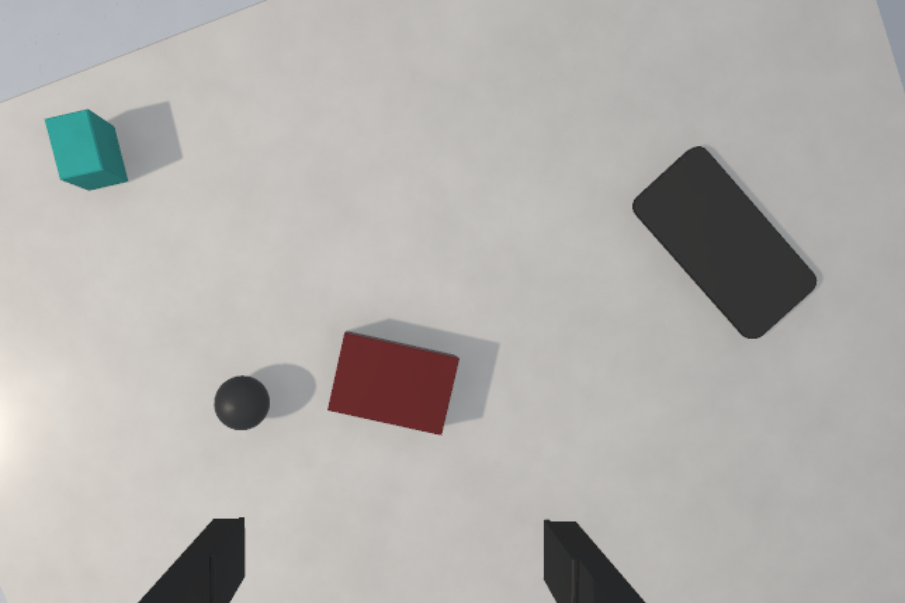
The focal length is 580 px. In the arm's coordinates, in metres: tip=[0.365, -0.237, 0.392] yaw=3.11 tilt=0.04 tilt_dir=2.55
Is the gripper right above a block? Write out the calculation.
Block: pixel (394, 383)
Spot straight below the gripper: (383, 384)
Error right in the image ≈ 0.008 m
Error up in the image ≈ 0.001 m
Image right, in the arm's axes = (cos(yaw), sin(yaw)) = (cos(3.11), sin(3.11)) = (-1.000, 0.032)
Image up, in the arm's axes = (-sin(yaw), cos(yaw)) = (-0.032, -1.000)
Move = error right * image right + error up * image up = 0.008 * (-1.000, 0.032) + 0.001 * (-0.032, -1.000) = (-0.008, -0.001) m
New position = tip + move = (0.365, -0.237) + (-0.008, -0.001) = (0.357, -0.238) m
Distance to move = sqrt((-0.008)^2 + (-0.001)^2) = 0.008 m
Lined up (within 0.02 m)? 0.008 < 0.02, so yes
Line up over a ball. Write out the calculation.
Ball: pixel (242, 402)
Spot straight below the gripper: (383, 384)
Error right in the image ≈ -0.106 m
Error up in the image ≈ -0.011 m
Image right, in the arm's axes = (cos(yaw), sin(yaw)) = (cos(3.11), sin(3.11)) = (-1.000, 0.032)
Image up, in the arm's axes = (-sin(yaw), cos(yaw)) = (-0.032, -1.000)
Move = error right * image right + error up * image up = -0.106 * (-1.000, 0.032) + (-0.011) * (-0.032, -1.000) = (0.106, 0.008) m
New position = tip + move = (0.365, -0.237) + (0.106, 0.008) = (0.471, -0.229) m
Distance to move = sqrt(0.106^2 + 0.008^2) = 0.106 m
Lined up before the move (within 0.02 m)? 0.106 >= 0.02, so no
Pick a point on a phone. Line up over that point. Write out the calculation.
Phone: pixel (724, 243)
Spot straight below the gripper: (383, 384)
Error right in the image ≈ 0.275 m
Error up in the image ≈ 0.108 m
Image right, in the arm's axes = (cos(yaw), sin(yaw)) = (cos(3.11), sin(3.11)) = (-1.000, 0.032)
Image up, in the arm's axes = (-sin(yaw), cos(yaw)) = (-0.032, -1.000)
Move = error right * image right + error up * image up = 0.275 * (-1.000, 0.032) + 0.108 * (-0.032, -1.000) = (-0.278, -0.099) m
New position = tip + move = (0.365, -0.237) + (-0.278, -0.099) = (0.087, -0.336) m
Distance to move = sqrt((-0.278)^2 + (-0.099)^2) = 0.295 m
Lined up before the move (within 0.02 m)? 0.295 >= 0.02, so no
